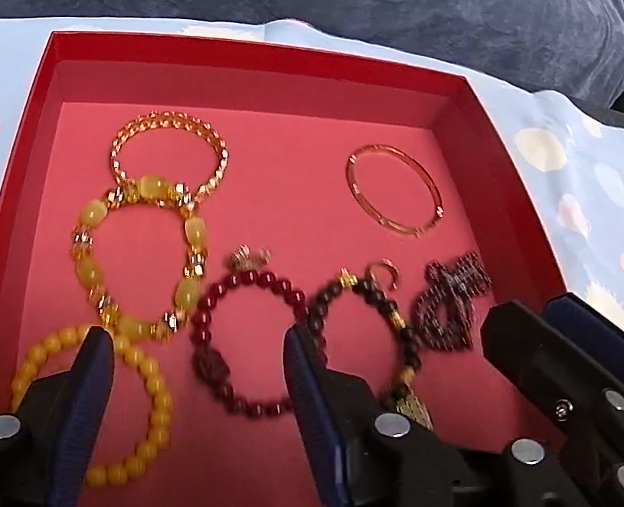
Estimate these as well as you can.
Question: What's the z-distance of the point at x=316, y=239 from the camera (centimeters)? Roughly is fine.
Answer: Around 23 cm.

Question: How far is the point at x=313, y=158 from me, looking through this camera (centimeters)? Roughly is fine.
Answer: Around 26 cm.

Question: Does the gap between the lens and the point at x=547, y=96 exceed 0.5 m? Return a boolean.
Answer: False

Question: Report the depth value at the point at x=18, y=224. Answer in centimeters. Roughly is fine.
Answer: The camera is 16 cm from the point at x=18, y=224.

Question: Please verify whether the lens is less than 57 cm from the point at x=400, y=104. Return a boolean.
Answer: True

